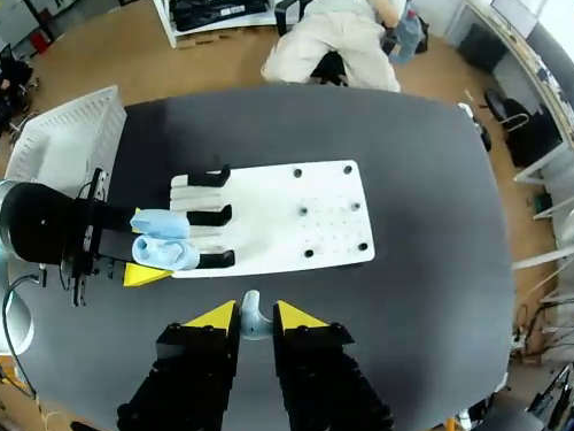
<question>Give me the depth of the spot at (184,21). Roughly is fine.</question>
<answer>Looks like 50 inches.</answer>
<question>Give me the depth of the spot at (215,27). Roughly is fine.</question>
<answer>Looks like 55 inches.</answer>
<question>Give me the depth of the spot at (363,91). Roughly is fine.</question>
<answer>Looks like 17 inches.</answer>
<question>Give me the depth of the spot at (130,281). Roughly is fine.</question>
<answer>Looks like 6 inches.</answer>
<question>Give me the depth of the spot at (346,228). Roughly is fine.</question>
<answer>Looks like 14 inches.</answer>
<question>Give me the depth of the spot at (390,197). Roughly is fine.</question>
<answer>Looks like 15 inches.</answer>
